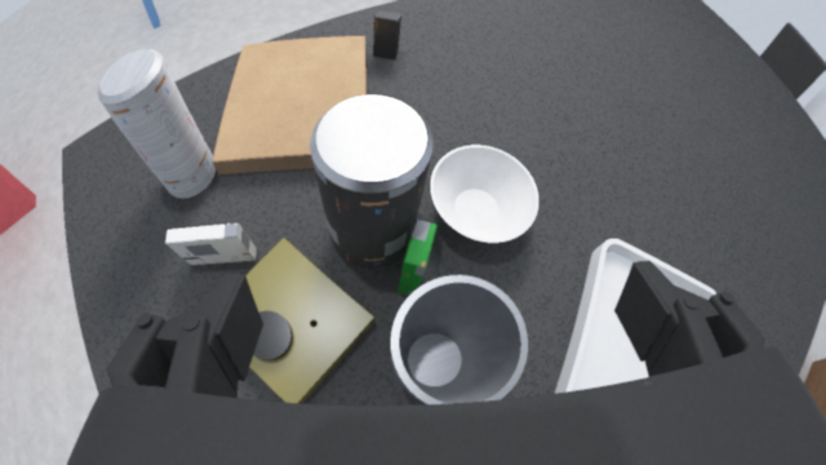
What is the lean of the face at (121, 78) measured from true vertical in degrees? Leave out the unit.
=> 90
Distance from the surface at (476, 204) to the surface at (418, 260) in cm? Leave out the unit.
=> 11.3
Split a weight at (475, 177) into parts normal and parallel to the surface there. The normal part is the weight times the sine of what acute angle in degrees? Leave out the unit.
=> 42
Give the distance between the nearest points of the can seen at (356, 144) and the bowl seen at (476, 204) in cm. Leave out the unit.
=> 1.3
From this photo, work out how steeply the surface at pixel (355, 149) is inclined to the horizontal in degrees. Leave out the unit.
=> 0
